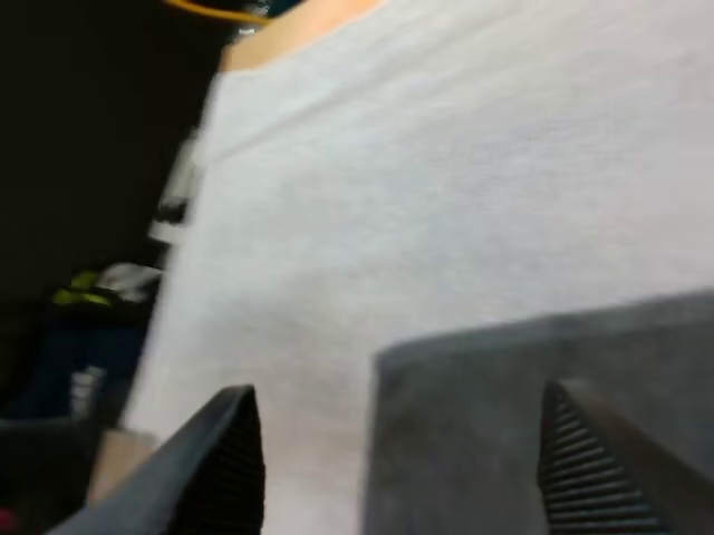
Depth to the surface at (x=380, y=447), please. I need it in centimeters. 43.6
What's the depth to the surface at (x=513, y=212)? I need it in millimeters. 414
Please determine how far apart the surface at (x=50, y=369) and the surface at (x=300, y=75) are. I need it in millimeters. 1052
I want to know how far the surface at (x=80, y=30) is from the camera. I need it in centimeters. 107.6
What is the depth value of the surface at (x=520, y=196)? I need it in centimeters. 41.3
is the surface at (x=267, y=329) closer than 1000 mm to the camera Yes
